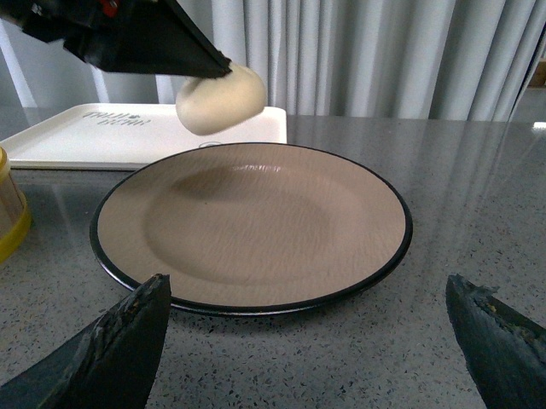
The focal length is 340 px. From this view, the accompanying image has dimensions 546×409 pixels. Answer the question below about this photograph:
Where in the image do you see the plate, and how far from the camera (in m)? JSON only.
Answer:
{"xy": [257, 231], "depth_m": 0.267}

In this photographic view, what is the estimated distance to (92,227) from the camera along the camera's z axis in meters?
0.21

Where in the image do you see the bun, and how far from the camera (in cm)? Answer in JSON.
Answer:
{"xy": [223, 100], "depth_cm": 22.7}

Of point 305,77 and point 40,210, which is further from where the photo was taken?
point 305,77

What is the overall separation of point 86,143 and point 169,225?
313 millimetres

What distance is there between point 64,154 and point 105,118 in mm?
165

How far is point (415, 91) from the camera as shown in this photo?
2.013 ft

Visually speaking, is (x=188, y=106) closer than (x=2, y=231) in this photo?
Yes

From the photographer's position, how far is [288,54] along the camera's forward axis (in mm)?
582

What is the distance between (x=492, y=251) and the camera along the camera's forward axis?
280 mm

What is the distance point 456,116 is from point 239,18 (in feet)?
1.41

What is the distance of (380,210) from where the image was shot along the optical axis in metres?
0.25

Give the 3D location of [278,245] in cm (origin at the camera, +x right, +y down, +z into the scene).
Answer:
(0.4, 2.7, 25.2)

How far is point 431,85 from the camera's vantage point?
60.3 cm

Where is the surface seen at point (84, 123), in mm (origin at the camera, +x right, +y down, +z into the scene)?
(-315, -144, 563)

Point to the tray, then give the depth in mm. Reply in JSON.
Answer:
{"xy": [103, 141], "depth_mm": 495}

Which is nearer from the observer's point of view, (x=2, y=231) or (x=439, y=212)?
(x=2, y=231)

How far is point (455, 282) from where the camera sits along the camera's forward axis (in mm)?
95

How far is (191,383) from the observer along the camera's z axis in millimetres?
176

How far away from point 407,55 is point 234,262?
21.52 inches
